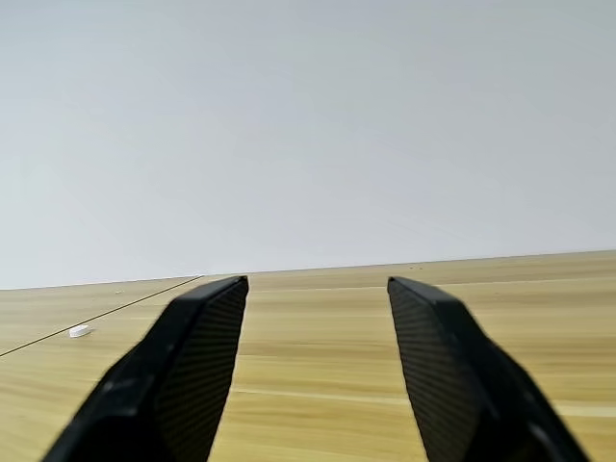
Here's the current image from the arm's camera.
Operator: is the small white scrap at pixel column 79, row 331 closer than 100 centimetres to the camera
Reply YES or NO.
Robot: YES.
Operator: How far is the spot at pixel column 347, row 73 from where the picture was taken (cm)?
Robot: Looks like 55 centimetres.
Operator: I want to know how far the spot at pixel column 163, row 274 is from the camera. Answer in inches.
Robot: Maybe 29 inches.
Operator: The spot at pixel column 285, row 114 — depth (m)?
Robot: That's 0.58 metres.
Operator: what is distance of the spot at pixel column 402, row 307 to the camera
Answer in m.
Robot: The spot at pixel column 402, row 307 sits about 0.09 metres away.
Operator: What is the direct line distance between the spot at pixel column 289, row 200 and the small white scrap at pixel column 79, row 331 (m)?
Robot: About 0.42 metres, straight-line.
